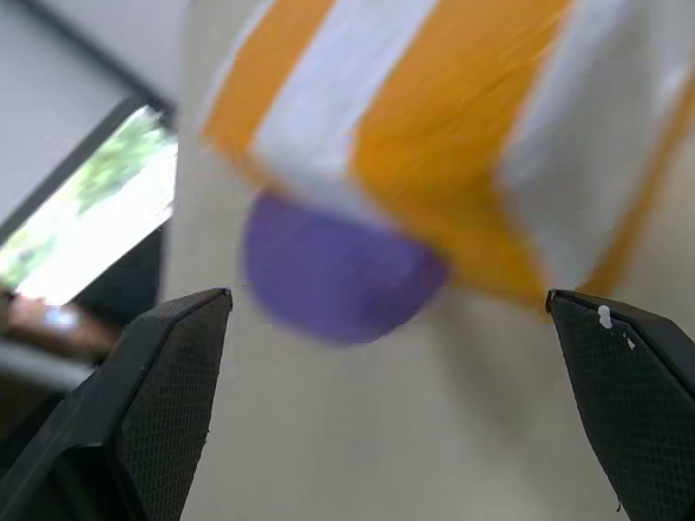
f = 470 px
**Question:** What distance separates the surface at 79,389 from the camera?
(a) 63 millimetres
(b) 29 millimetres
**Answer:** (a) 63 millimetres

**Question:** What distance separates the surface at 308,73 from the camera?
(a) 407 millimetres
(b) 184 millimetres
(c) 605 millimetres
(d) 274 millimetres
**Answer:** (b) 184 millimetres

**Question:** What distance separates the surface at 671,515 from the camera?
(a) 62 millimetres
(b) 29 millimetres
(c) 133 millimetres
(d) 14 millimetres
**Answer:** (a) 62 millimetres

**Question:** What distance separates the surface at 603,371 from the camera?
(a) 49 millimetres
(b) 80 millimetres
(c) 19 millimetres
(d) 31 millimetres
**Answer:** (b) 80 millimetres

